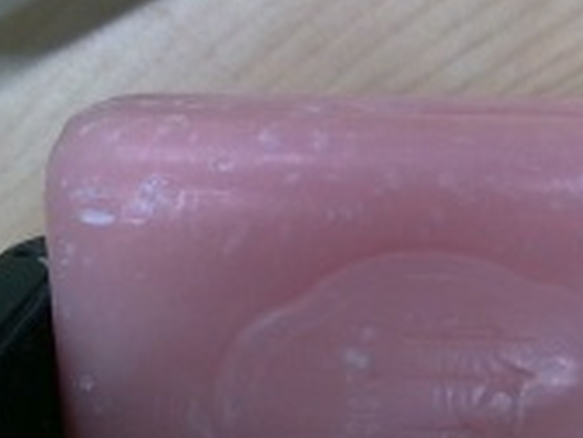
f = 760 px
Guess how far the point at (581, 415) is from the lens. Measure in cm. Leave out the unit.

6.9

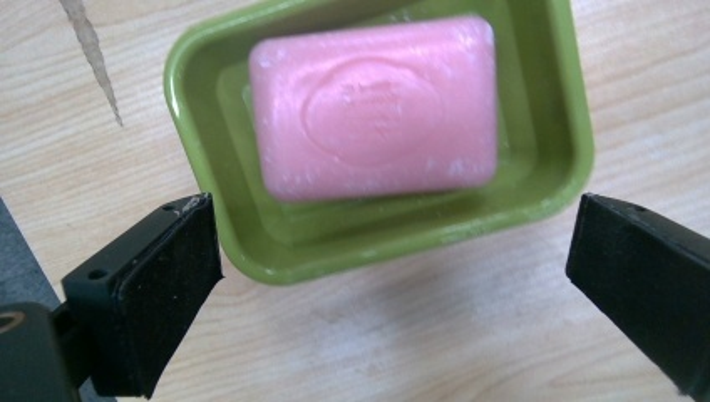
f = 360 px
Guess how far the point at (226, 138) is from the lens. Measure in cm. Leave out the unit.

13.3

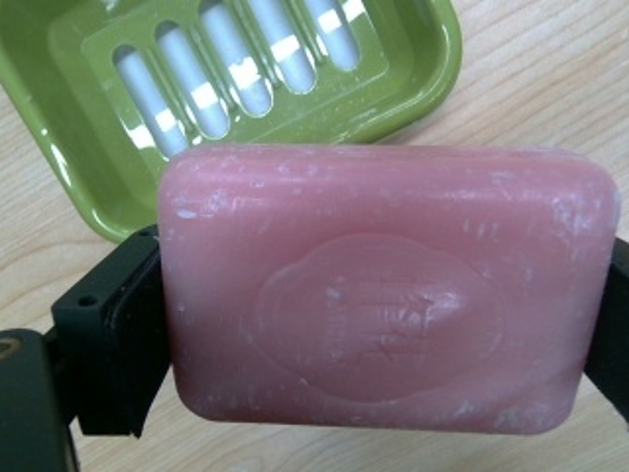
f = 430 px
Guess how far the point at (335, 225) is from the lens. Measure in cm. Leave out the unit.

6.6

